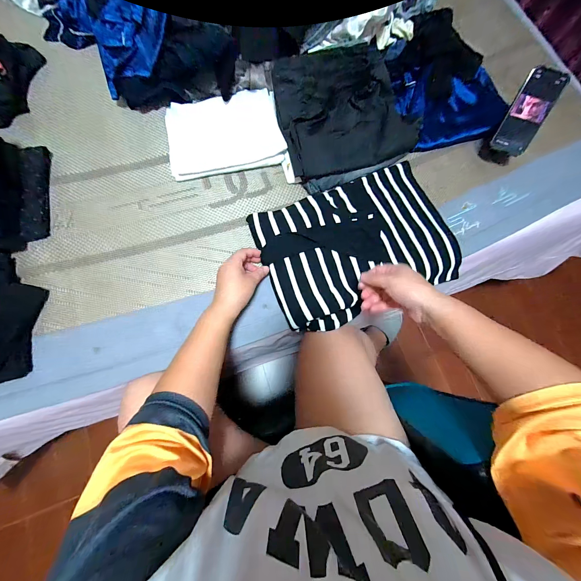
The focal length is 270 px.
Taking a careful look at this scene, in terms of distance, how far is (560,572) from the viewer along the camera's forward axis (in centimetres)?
18.4

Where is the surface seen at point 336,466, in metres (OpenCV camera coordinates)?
(0.061, 0.230, 0.347)

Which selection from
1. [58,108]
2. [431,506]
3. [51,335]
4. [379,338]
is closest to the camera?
[431,506]

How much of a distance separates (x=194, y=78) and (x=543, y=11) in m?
1.59

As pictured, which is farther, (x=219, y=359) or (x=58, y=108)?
(x=58, y=108)

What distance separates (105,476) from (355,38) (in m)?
0.85

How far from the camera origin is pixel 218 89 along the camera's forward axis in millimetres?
637

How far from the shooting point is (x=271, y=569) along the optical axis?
0.21 m

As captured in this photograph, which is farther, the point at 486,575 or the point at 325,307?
the point at 325,307

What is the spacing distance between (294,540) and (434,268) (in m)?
0.51

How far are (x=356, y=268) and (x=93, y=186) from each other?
0.59 metres

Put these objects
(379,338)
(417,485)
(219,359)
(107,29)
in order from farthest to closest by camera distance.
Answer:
(379,338), (107,29), (219,359), (417,485)

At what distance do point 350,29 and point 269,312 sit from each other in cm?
61.0

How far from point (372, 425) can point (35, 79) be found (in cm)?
108.7

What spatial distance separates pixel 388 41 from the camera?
623mm

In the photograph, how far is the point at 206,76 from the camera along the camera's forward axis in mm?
612

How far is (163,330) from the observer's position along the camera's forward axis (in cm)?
49.7

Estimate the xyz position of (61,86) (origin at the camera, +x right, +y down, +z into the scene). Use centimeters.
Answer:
(-56.6, -50.4, 65.7)

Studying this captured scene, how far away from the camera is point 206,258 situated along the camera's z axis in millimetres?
553

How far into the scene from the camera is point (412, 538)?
0.750 ft

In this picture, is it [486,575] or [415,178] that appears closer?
[486,575]

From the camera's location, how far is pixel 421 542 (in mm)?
223

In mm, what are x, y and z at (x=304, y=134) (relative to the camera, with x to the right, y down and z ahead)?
(30, -326, 557)
